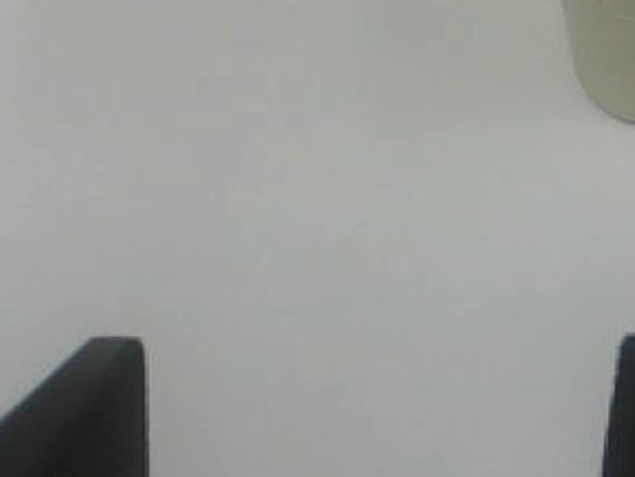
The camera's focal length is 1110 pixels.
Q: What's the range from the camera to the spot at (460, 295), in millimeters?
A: 360 millimeters
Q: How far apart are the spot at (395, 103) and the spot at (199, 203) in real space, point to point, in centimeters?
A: 8.1 centimeters
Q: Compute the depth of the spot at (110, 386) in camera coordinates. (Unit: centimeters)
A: 10.7 centimeters
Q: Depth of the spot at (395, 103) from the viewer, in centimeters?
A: 41.0 centimeters
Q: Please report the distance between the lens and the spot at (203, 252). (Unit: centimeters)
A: 38.2 centimeters
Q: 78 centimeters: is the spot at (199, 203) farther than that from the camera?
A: No
